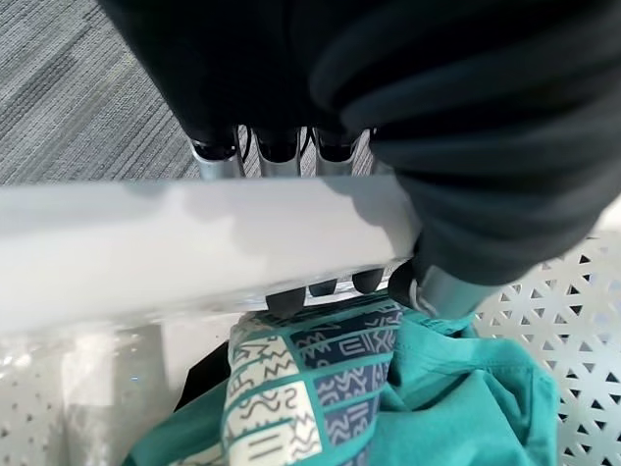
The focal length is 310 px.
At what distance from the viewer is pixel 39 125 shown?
49.5 centimetres

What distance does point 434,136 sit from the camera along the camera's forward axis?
0.207ft

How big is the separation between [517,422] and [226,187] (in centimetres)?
18.1

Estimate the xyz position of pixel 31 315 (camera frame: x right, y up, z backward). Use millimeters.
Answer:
(-55, -16, -60)

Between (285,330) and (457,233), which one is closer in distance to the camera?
(457,233)

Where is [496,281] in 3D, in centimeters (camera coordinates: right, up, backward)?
(5.2, -1.3, -8.4)

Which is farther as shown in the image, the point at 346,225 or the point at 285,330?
the point at 285,330

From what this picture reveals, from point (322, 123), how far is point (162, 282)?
5.6cm

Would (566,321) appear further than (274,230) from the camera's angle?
Yes

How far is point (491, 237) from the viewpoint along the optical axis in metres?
0.073

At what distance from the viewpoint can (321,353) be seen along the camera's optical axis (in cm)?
11.1

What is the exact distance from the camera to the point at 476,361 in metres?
0.157

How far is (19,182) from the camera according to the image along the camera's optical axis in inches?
18.82

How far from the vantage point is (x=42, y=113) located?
19.60 inches

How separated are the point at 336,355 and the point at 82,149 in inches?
22.74

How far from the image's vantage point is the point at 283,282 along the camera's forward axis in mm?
81

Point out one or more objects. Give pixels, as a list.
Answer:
- patterned cloth (301, 375)

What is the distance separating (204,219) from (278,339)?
6.2 centimetres
